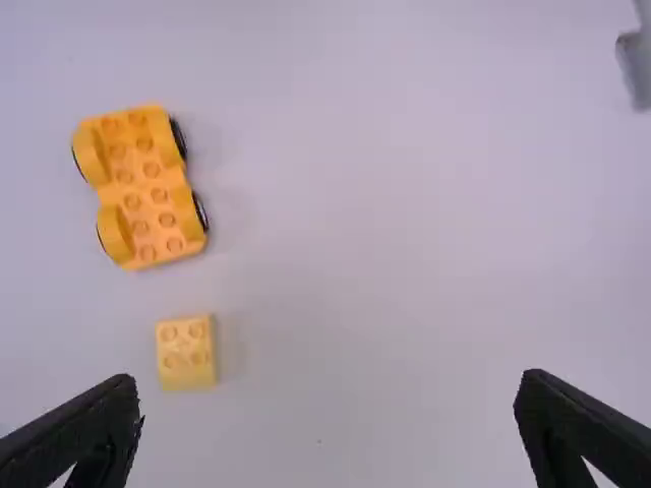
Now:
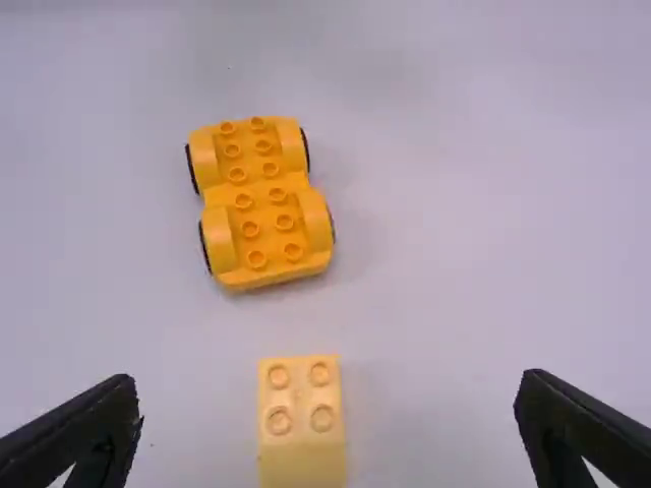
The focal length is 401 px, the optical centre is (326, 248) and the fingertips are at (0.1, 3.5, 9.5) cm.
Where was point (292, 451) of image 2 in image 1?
[180, 375]
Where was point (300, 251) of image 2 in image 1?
[179, 243]
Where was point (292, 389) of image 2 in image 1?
[178, 341]
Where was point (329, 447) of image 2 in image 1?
[202, 372]
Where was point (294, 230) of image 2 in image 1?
[173, 226]
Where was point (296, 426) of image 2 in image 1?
[182, 362]
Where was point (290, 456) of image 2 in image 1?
[179, 378]
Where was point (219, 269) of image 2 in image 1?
[117, 261]
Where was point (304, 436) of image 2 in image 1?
[187, 367]
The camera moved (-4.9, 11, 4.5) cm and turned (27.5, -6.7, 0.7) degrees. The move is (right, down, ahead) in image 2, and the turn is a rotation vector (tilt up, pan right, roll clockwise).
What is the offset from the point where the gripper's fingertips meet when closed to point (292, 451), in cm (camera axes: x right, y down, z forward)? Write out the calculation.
Match in image 1: (180, 375)
Lens distortion: small
With the camera's turn undone = (180, 375) rotated by (-27.5, 6.7, -0.7) degrees = (196, 639)
Parallax in y = 639 - 451 = 188 px
Pixels from centre = 639 - 248 = 391 px
Depth = (focal length * move down - pixels from centre * move ahead) / parallax = (401 * 11 - 391 * 4.5) / 188 = (4411 - 1759.5) / 188 = 2651.5 / 188 = 14.1 cm
Right of the camera = (x - centre x) * depth / focal length = (292 - 326) * 14.1 / 401 = -1.2 cm
Down from the camera = (y - centre y) * depth / focal length = (451 - 248) * 14.1 / 401 = 7.1 cm
From the fingertips = (right, down, depth) - fingertips = (-1.2, 7.1, 14.1) - (0.1, 3.5, 9.5) = (-1.3, 3.6, 4.6) cm
Would the fingertips close on that exact spot? no
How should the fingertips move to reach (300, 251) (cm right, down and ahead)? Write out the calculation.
Match in image 1: (179, 243)
Lens distortion: small
With the camera's turn undone = (179, 243) rotated by (-27.5, 6.7, -0.7) degrees = (218, 449)
Parallax in y = 449 - 251 = 198 px
Pixels from centre = 449 - 248 = 201 px
Depth = (focal length * move down - pixels from centre * move ahead) / parallax = (401 * 11 - 201 * 4.5) / 198 = (4411 - 904.5) / 198 = 3506.5 / 198 = 17.7 cm
Right of the camera = (x - centre x) * depth / focal length = (300 - 326) * 17.7 / 401 = -1.1 cm
Down from the camera = (y - centre y) * depth / focal length = (251 - 248) * 17.7 / 401 = 0.1 cm
From the fingertips = (right, down, depth) - fingertips = (-1.1, 0.1, 17.7) - (0.1, 3.5, 9.5) = (-1.2, -3.4, 8.2) cm
Would the fingertips close on that exact spot? no
